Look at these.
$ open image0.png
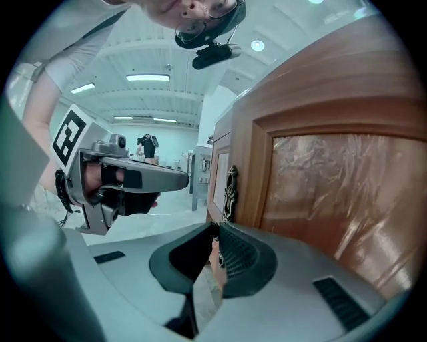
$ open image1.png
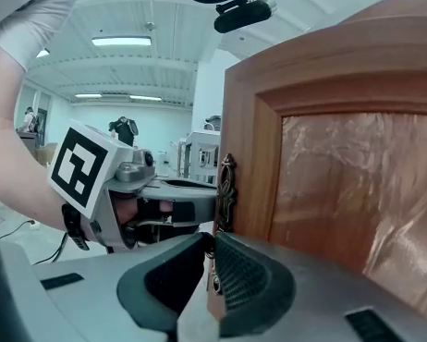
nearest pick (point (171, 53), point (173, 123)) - point (171, 53)
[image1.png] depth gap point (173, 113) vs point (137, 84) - 5.2 ft
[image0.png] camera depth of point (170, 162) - 20.1 ft
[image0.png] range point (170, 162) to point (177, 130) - 6.9 ft
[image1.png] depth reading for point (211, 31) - 5.9 ft
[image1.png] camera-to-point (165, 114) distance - 19.4 ft
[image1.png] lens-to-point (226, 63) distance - 12.0 ft
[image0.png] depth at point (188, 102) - 12.3 ft
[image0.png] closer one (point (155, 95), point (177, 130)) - point (155, 95)
